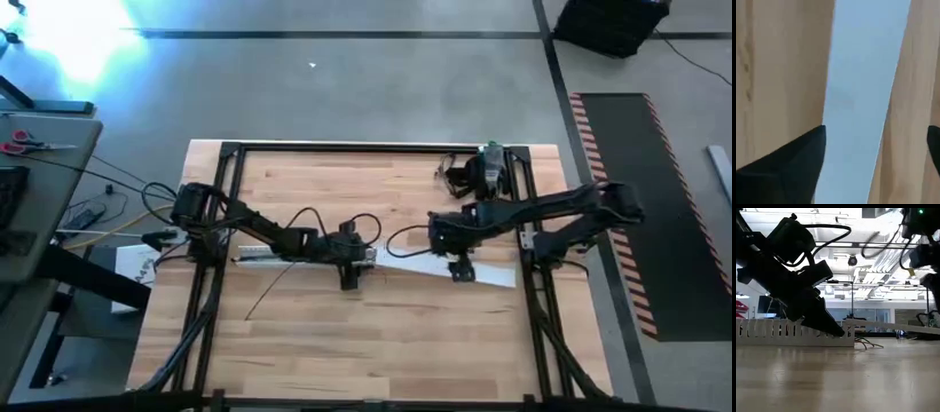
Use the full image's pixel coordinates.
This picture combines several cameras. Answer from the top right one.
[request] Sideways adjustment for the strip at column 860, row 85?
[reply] 1.1 centimetres to the left
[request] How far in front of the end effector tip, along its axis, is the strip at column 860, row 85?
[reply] 7.1 centimetres
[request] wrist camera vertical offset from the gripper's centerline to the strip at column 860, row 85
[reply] 1.0 centimetres up
